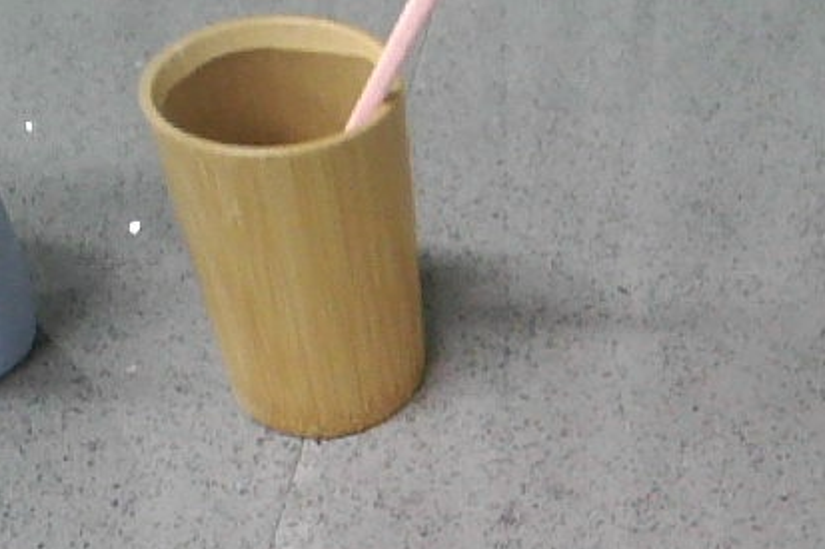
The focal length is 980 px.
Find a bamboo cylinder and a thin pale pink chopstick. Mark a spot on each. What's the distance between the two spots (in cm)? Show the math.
Bamboo cylinder: at (294, 210), depth ≈ 30.5 cm
Thin pale pink chopstick: at (374, 90), depth ≈ 30.4 cm
Difference in the image plane ≈ 4.4 cm
Depth difference = 30.5 − 30.4 = 0.1 cm
Total distance = √(difference in the image plane² + depth difference²) = √(4.4² + 0.1²) = 4.4 cm
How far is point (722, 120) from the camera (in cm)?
53.7
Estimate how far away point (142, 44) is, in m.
0.578
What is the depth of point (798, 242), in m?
0.471
